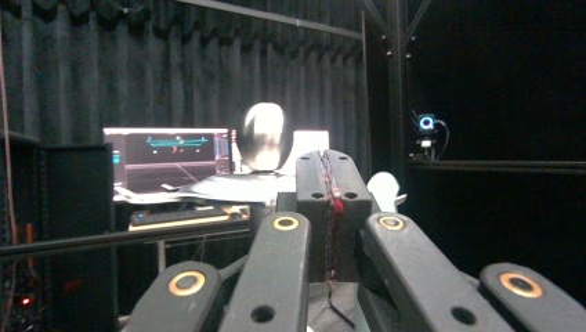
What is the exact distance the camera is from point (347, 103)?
2.51 metres

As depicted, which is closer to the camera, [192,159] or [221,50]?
[192,159]

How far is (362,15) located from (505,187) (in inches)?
39.77

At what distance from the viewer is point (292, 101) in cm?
224.5

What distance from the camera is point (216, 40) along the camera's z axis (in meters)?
1.96

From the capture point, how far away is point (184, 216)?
1404 mm

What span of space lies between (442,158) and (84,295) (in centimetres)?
189.1

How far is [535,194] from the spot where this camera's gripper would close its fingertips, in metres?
1.29

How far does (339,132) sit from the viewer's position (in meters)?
2.47

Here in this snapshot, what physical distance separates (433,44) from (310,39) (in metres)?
1.13

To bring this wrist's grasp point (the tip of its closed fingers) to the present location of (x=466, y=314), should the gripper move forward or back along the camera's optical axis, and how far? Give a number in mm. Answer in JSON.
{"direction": "back", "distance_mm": 62}

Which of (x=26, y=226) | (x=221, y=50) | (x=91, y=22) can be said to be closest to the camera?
(x=26, y=226)

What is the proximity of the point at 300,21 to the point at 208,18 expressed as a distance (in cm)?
69.6

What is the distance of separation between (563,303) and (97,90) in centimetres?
204.3

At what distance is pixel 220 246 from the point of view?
1.75 m

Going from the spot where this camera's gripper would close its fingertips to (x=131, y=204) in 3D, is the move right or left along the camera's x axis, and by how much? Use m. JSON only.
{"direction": "left", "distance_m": 0.795}

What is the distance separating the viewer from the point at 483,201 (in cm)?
123.2

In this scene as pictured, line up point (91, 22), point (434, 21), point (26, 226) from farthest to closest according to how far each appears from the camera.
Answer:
point (91, 22) → point (26, 226) → point (434, 21)

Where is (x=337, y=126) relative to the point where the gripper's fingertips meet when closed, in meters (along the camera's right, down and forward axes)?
(0.358, -0.328, 2.352)

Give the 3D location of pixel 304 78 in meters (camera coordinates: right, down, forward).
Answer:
(0.090, -0.677, 2.305)

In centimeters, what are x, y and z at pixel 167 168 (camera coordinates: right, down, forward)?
(-61.8, 0.8, 148.1)

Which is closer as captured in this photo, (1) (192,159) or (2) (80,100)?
(1) (192,159)

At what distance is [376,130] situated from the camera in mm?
1516

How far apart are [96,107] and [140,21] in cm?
57.9

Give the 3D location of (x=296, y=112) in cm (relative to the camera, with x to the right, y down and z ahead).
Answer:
(2.6, -40.4, 226.2)

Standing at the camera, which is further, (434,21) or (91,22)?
(91,22)

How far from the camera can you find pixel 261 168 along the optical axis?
0.497 feet
